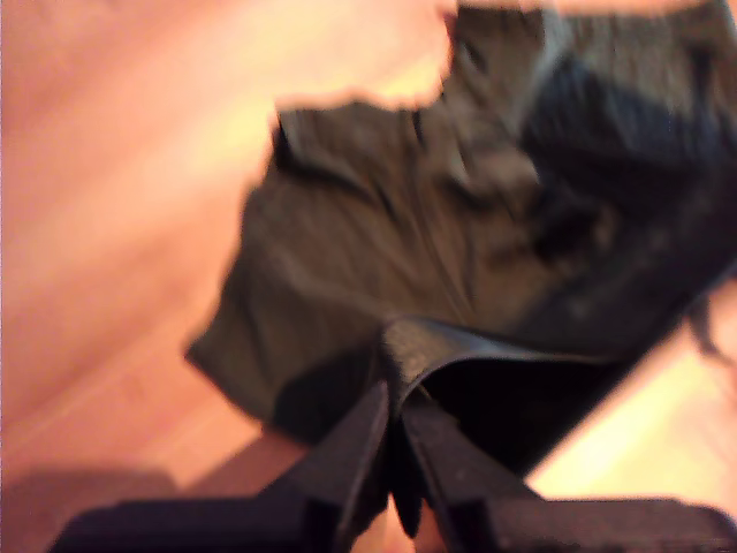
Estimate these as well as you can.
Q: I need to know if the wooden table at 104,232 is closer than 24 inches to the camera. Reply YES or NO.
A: YES
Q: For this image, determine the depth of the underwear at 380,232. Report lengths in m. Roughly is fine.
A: 0.30 metres
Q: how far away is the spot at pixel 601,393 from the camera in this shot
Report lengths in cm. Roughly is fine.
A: 29 centimetres
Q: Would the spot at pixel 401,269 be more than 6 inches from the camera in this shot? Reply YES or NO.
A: YES
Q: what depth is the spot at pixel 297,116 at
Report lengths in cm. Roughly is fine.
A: 31 centimetres
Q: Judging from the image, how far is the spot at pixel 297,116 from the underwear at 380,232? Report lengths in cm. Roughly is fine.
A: 9 centimetres
